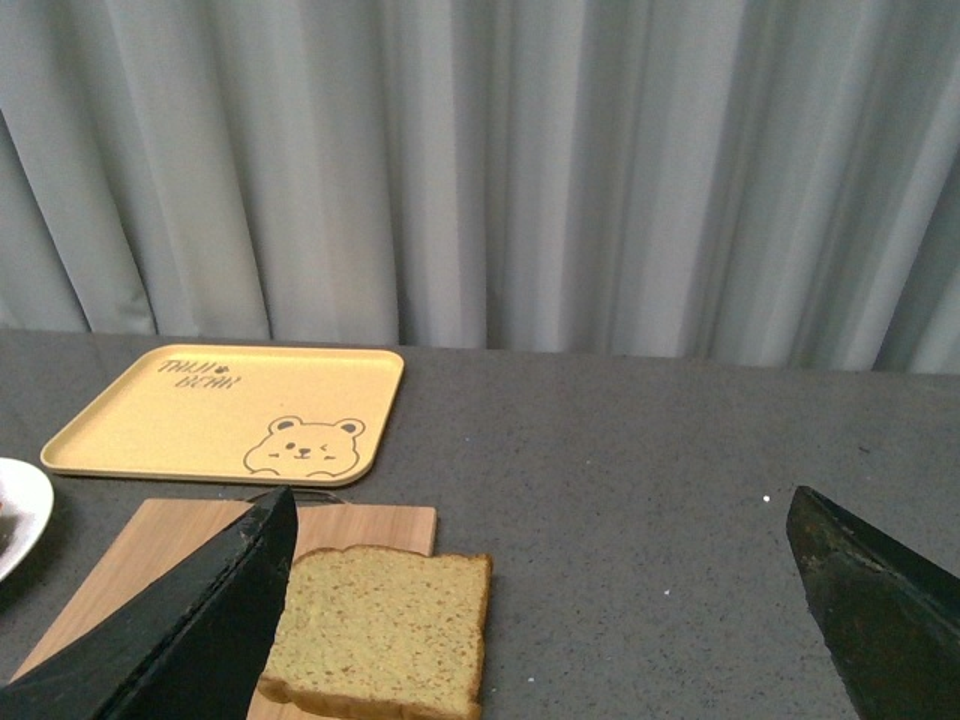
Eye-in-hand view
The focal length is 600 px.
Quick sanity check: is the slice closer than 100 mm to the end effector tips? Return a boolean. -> False
